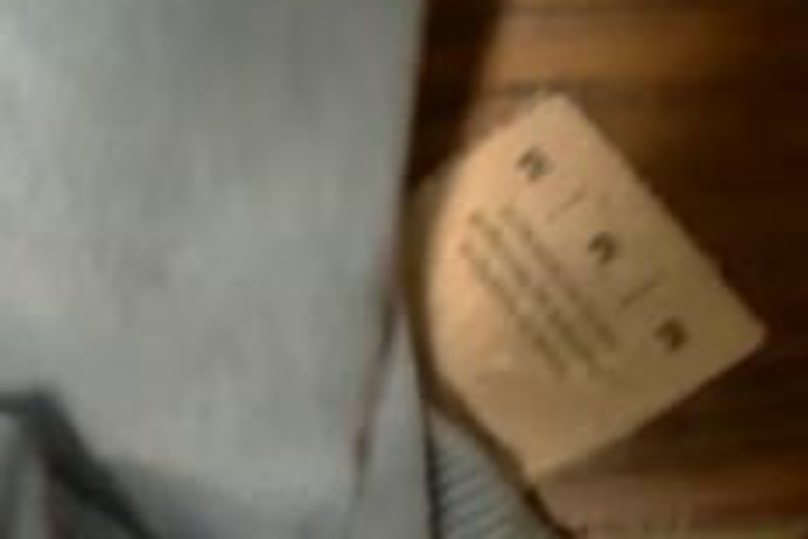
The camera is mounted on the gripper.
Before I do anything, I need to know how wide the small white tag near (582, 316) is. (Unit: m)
0.024 m
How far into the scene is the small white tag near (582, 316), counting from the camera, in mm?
92 mm
